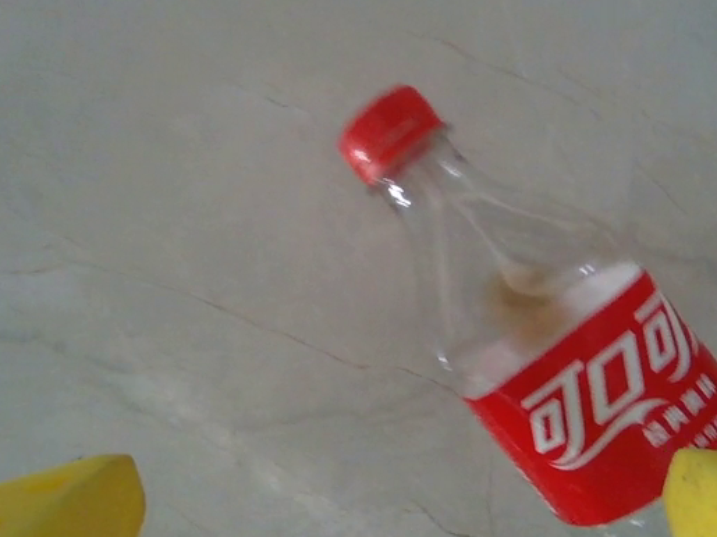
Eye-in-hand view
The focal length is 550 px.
[request] Which way in the image should the bottle @ (586, 377) be dragged so it ends up nearer the red cap @ (397, 120), left or right?
[reply] left
[request] Which direction, right or left, must x grow across the image so that the red cap @ (397, 120) gets a smaller x than the bottle @ (586, 377)?
[reply] right
